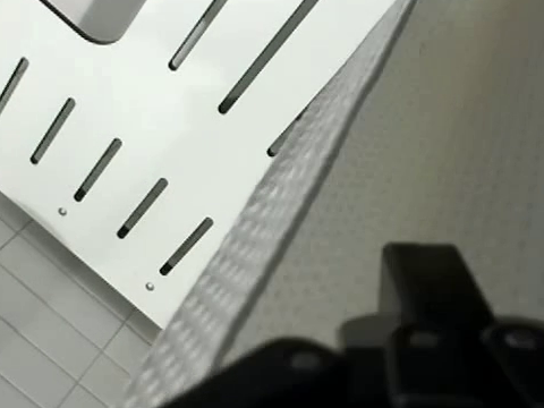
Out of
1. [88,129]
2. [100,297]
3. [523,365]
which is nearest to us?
[523,365]

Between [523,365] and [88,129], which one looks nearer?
[523,365]

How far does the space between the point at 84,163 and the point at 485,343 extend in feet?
3.921

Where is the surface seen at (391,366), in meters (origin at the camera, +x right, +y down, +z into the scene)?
(0.017, 0.023, 0.119)

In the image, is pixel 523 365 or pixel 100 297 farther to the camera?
pixel 100 297

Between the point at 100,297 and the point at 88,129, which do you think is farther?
the point at 100,297

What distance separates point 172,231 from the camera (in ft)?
4.210

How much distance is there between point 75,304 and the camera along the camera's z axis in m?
1.362

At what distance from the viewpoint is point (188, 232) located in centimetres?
127.4

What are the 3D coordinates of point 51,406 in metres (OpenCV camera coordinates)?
(-0.323, 0.297, 1.216)

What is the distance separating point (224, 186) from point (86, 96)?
0.785ft

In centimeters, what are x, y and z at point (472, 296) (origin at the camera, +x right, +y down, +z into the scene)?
(3.5, 1.6, 14.3)

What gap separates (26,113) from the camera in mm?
1265

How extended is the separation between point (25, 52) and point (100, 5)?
1.710 feet

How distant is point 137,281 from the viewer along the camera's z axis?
1.367 m

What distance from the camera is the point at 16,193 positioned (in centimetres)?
136.0

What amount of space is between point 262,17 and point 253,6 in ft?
0.059

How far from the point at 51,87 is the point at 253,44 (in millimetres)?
333

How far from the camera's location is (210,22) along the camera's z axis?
1.088 m

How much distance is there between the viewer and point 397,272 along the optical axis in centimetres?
15.3

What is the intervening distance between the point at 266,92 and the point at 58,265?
1.688 feet

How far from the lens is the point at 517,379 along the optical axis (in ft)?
0.381

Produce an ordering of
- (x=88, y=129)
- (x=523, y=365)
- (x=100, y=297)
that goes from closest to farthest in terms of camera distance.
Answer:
1. (x=523, y=365)
2. (x=88, y=129)
3. (x=100, y=297)
